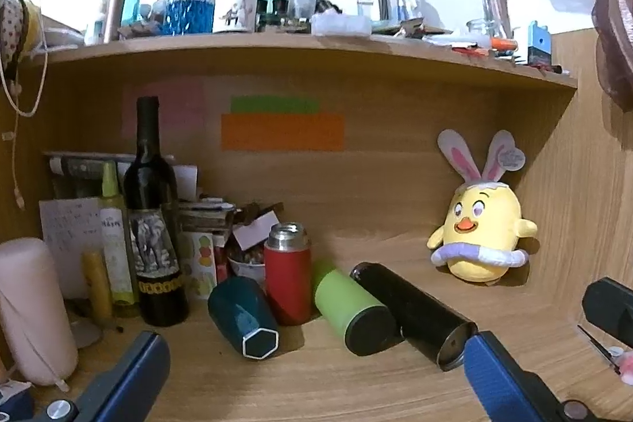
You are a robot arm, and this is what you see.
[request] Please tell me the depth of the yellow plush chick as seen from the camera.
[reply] About 526 mm
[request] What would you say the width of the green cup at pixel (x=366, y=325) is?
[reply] About 57 mm
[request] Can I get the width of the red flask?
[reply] About 56 mm
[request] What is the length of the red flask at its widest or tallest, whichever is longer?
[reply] About 133 mm
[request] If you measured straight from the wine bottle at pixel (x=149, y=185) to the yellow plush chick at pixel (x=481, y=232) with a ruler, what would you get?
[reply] About 488 mm
